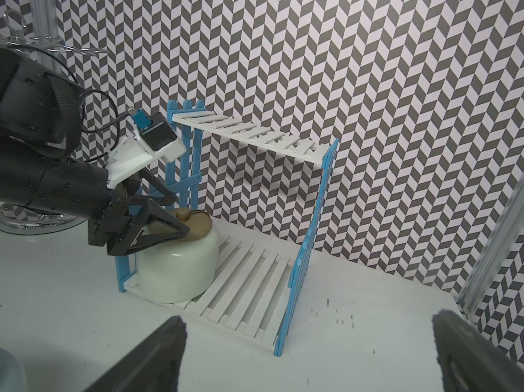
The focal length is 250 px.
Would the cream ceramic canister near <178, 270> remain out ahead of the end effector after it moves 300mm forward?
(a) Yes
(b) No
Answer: b
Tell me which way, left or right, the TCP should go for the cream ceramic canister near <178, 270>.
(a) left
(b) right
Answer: a
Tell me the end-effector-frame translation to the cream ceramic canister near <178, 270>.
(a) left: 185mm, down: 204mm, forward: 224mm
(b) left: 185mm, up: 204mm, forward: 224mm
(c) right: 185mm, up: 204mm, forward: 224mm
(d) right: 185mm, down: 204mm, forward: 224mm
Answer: a
